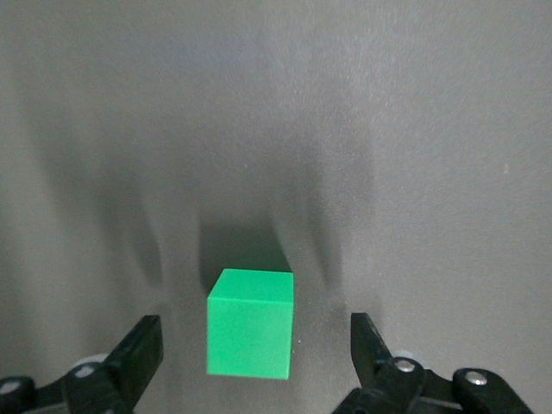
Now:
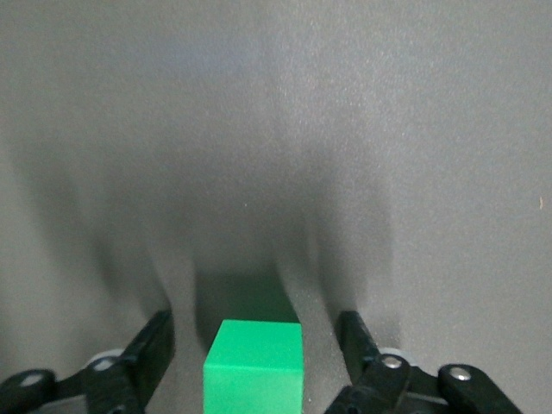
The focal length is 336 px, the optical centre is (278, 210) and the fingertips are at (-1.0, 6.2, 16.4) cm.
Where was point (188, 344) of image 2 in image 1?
[193, 290]
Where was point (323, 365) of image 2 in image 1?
[311, 310]
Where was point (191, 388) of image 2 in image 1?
[195, 329]
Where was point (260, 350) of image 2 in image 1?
[258, 289]
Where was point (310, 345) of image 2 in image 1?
[301, 292]
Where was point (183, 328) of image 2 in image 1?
[188, 275]
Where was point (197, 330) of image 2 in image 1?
[200, 278]
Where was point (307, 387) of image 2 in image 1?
[297, 330]
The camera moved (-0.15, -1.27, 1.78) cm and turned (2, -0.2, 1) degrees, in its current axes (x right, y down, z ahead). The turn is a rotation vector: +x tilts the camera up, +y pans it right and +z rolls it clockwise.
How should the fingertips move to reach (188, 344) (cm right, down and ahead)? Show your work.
In image 1: (193, 290)
Lens distortion: small
With the camera's turn undone = (193, 290) rotated by (-2, 0.2, -1) degrees = (195, 304)
Parallax in y = 304 − 344 = -40 px
Pixels from centre = 304 − 210 = 94 px
Depth = (focal length × move down − pixels from centre × move ahead) / parallax = (336 × (-1.27) − 94 × 1.78) / (-40) = (-426.72 − 167.32) / (-40) = -594.04 / (-40) = 14.9 cm
Right of the camera = (x − centre x) × depth / focal length = (188 − 278) × 14.9 / 336 = -4.0 cm
Down from the camera = (y − centre y) × depth / focal length = (344 − 210) × 14.9 / 336 = 5.9 cm
Offset = (right, down, depth) − fingertips = (-4.0, 5.9, 14.9) − (-1.0, 6.2, 16.4) = (-3.0, -0.3, -1.5) cm
Between the fingers? maybe
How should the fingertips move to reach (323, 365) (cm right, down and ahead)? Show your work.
In image 1: (311, 310)
Lens distortion: small
With the camera's turn undone = (311, 310) rotated by (-2, 0.2, -1) degrees = (314, 322)
Parallax in y = 322 − 365 = -43 px
Pixels from centre = 322 − 210 = 112 px
Depth = (focal length × move down − pixels from centre × move ahead) / parallax = (336 × (-1.27) − 112 × 1.78) / (-43) = (-426.72 − 199.36) / (-43) = -626.08 / (-43) = 14.6 cm
Right of the camera = (x − centre x) × depth / focal length = (323 − 278) × 14.6 / 336 = 2.0 cm
Down from the camera = (y − centre y) × depth / focal length = (365 − 210) × 14.6 / 336 = 6.7 cm
Offset = (right, down, depth) − fingertips = (2.0, 6.7, 14.6) − (-1.0, 6.2, 16.4) = (3.0, 0.5, -1.8) cm
Between the fingers? maybe
